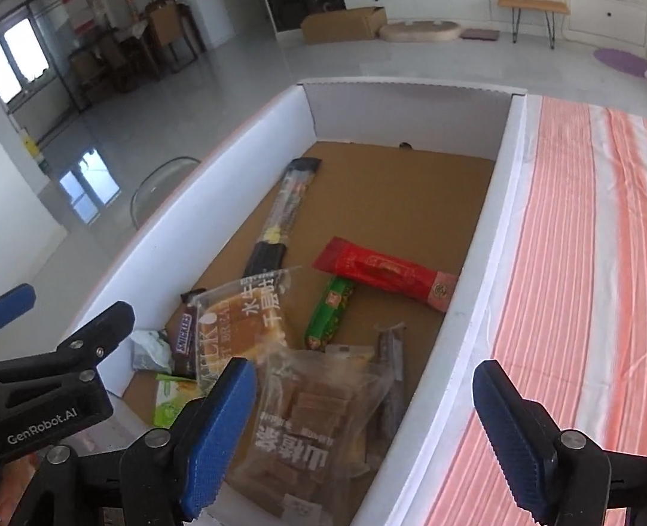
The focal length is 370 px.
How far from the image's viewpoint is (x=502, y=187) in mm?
257

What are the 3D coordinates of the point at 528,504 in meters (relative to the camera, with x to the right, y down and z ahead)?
(0.046, 0.057, 0.063)

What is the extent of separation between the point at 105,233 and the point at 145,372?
1820mm

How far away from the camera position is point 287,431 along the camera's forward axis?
265 mm

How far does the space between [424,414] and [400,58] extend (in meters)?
2.404

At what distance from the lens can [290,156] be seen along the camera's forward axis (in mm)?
508

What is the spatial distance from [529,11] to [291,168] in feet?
8.319

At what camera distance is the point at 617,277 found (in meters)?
0.277

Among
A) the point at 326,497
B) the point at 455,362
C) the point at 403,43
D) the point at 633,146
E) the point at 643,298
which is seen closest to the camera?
the point at 455,362

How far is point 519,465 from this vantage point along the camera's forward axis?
7.1 centimetres

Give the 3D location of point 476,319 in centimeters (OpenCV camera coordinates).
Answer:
(9.3, 3.5, 21.0)

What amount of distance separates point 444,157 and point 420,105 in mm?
76

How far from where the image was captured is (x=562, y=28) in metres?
1.792

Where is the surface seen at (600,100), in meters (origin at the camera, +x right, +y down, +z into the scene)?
(1.350, -0.823, 1.321)

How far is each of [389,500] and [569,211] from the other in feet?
1.177

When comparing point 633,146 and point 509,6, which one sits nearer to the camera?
point 633,146

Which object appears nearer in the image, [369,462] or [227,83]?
[369,462]

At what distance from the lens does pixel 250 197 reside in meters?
0.453

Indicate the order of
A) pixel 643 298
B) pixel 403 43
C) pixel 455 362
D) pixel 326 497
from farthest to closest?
pixel 403 43
pixel 643 298
pixel 326 497
pixel 455 362

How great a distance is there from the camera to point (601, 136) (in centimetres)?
41.0

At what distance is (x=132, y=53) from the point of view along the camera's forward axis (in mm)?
3263

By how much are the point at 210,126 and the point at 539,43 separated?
2268mm

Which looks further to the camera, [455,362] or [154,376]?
[154,376]
